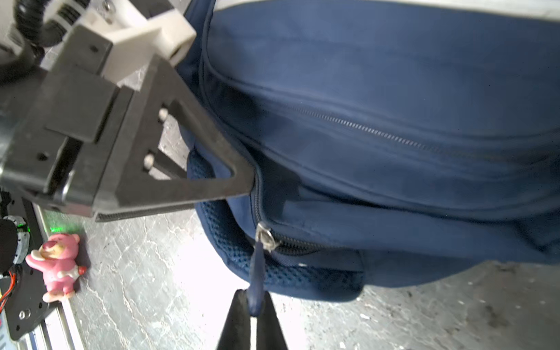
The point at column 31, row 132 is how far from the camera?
7.7 centimeters.
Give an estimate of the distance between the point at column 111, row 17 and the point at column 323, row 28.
11.9 centimeters.
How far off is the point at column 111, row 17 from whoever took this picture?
11.9 centimeters.
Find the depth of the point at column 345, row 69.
11.3 centimeters.
